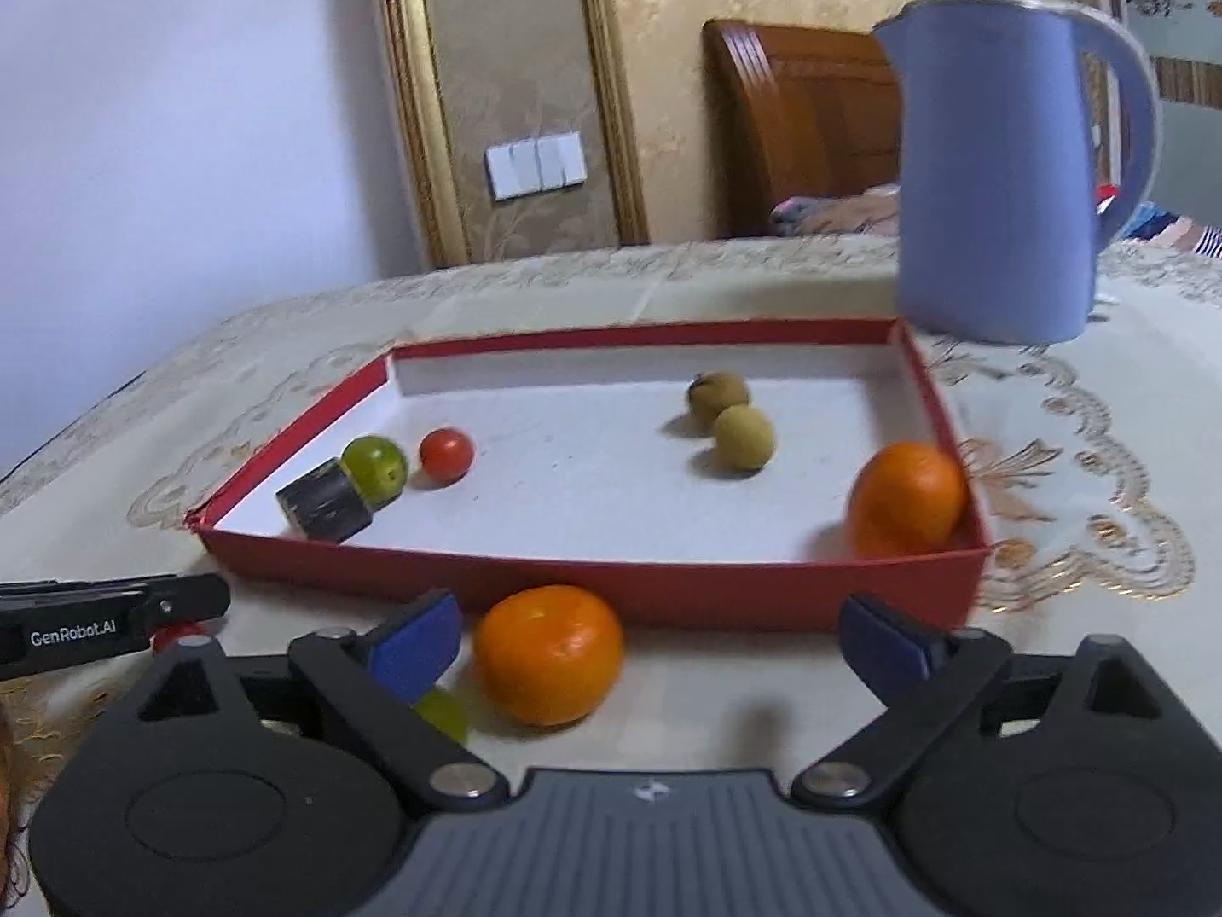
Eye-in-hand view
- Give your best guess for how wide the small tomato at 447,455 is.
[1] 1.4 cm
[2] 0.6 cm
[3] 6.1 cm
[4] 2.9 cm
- 4
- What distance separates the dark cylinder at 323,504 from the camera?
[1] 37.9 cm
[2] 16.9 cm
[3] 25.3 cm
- 3
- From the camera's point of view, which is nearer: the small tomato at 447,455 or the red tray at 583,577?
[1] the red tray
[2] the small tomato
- 1
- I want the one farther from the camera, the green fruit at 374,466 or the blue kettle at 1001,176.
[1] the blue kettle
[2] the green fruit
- 1
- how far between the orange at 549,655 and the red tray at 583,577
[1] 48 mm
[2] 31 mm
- 2
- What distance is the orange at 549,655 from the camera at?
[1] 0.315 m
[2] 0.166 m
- 2
